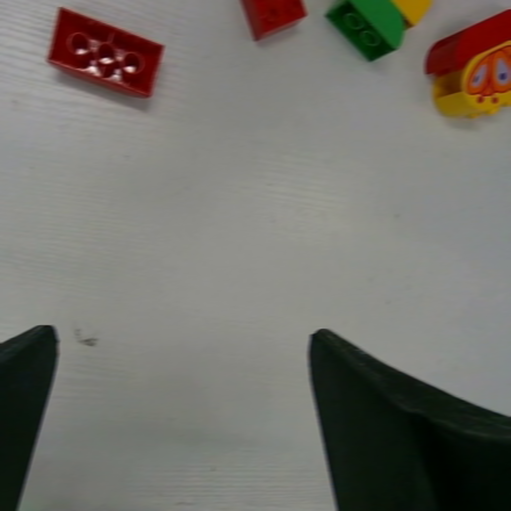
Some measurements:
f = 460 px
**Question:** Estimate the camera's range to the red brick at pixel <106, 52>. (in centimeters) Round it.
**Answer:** 27 cm

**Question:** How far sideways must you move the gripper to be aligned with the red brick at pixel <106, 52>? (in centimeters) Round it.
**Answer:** 5 cm left

